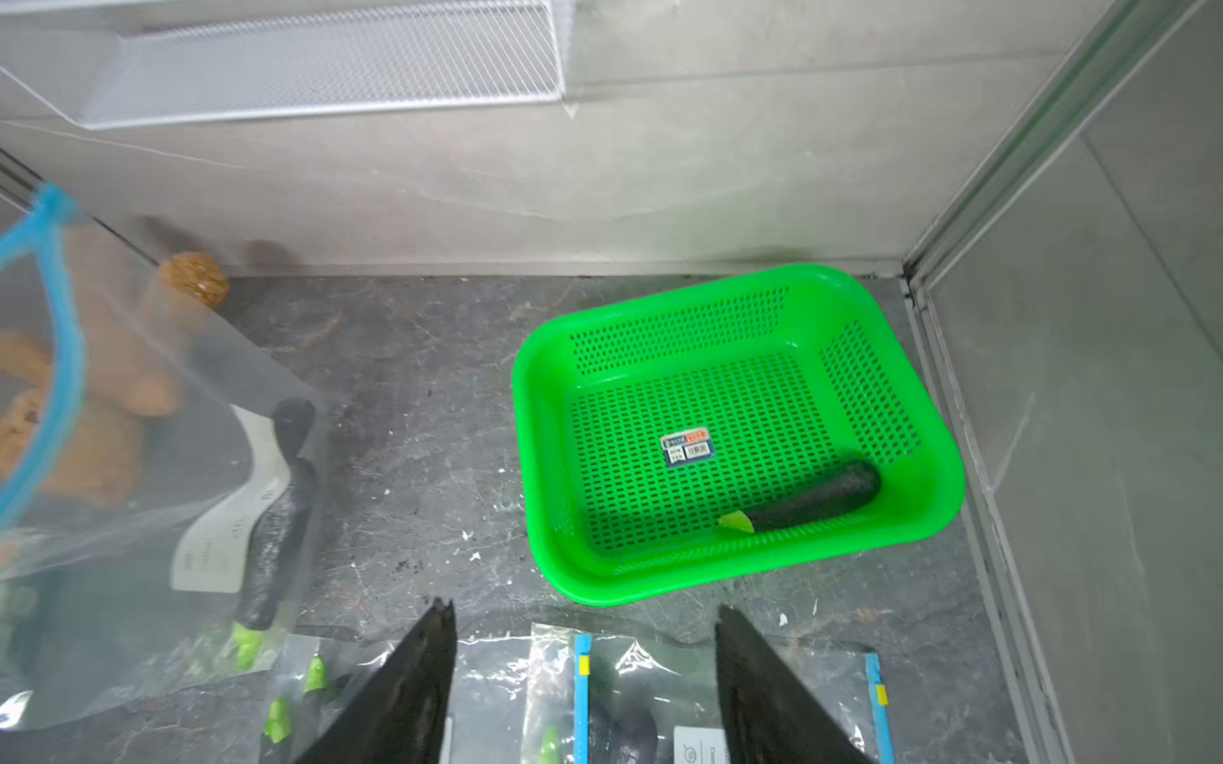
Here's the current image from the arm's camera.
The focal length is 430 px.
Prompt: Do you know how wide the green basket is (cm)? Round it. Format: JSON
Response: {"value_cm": 26}

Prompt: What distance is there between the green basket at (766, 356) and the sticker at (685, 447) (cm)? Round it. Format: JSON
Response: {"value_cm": 15}

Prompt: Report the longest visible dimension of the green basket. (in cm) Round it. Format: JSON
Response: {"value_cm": 38}

